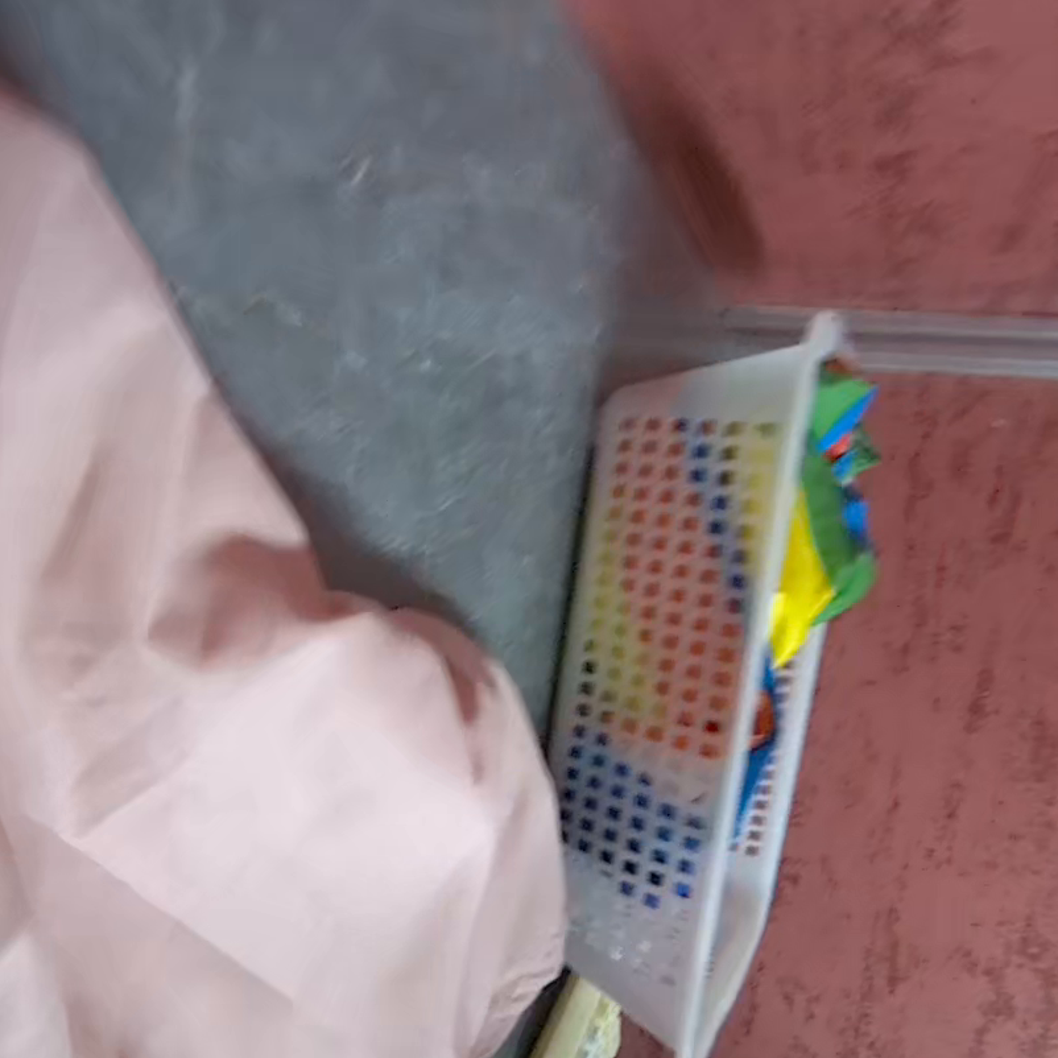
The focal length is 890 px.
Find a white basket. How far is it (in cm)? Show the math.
Position in the image: (703, 433)
Endpoints: (634, 1020), (737, 359)
Apparent size = sqrt((737 - 634)**2 + (1020 - 359)**2) = 669 px
Actual size ~ 29.9 cm
Distance from the camera = focal length * actual size / apparent size = 890 * 29.9 / 669 = 39.8 cm
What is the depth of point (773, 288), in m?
0.669
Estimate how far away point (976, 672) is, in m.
0.673
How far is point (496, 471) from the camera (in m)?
0.369
